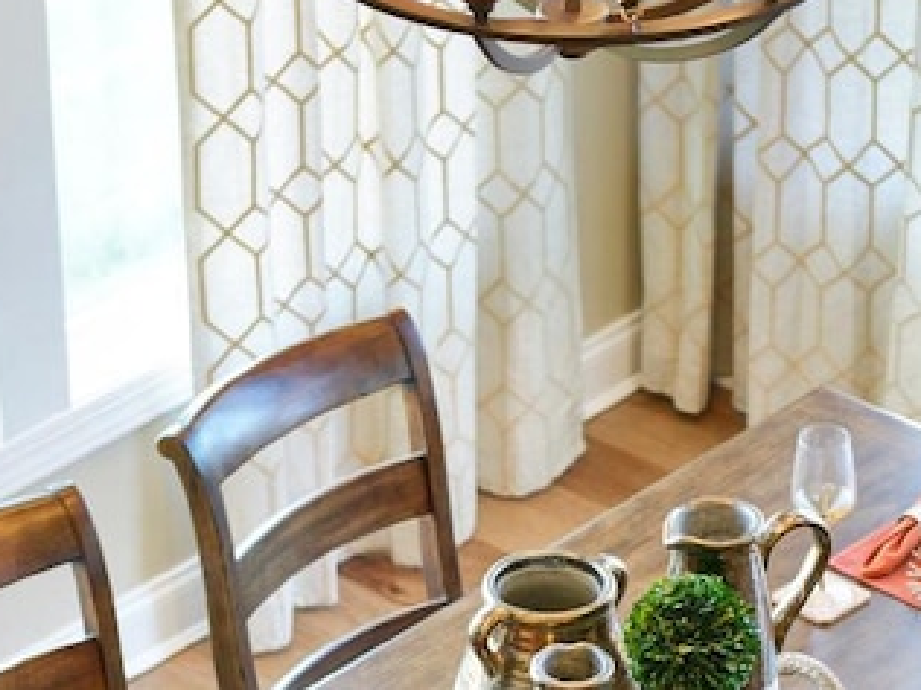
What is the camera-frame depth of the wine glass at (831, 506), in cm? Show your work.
Edge pixels: (821, 424), (831, 625)
Physical size across the view: about 23.1 cm
Apparent size = sqrt((831 - 821)^2 + (625 - 424)^2) = 201 px
Focal length: about 3410 px
Depth = focal length * physical size / apparent size = 3410 * 23.1 / 201 = 391.9 cm
